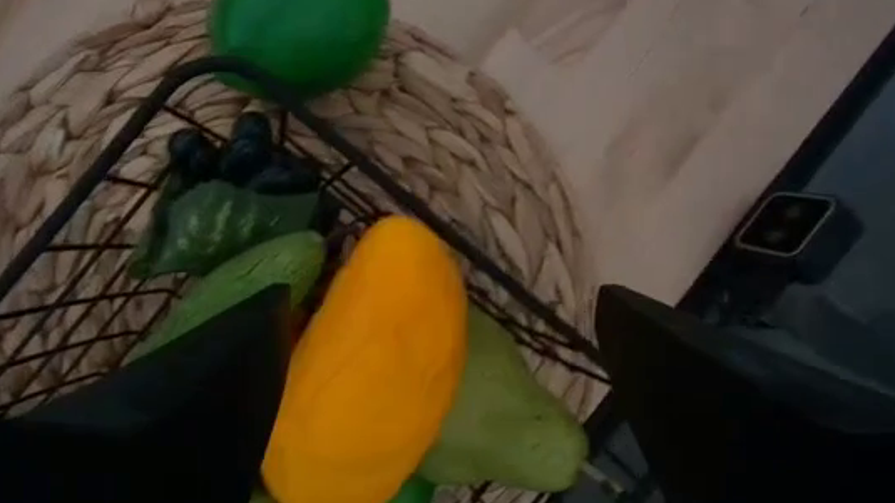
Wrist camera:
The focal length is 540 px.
<question>If a tool must reach the green pear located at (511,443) from the side facing the lime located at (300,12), is that right or left, from the camera's view?</question>
<answer>left</answer>
<question>Which way does the lime travel if it's shoved outward, away from the photo's middle, left or right?</question>
<answer>left</answer>
